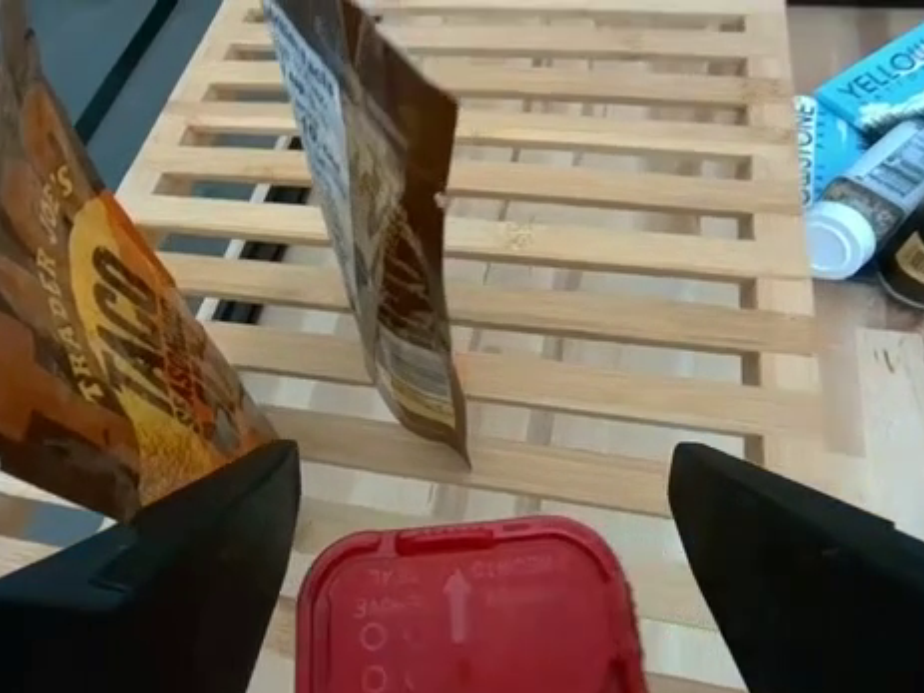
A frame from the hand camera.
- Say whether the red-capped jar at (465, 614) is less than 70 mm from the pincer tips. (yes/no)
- Yes.
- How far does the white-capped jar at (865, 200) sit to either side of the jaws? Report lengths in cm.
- About 23.9 cm to the right, I think.
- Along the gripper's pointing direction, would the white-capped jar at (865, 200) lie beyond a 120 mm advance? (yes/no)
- Yes.
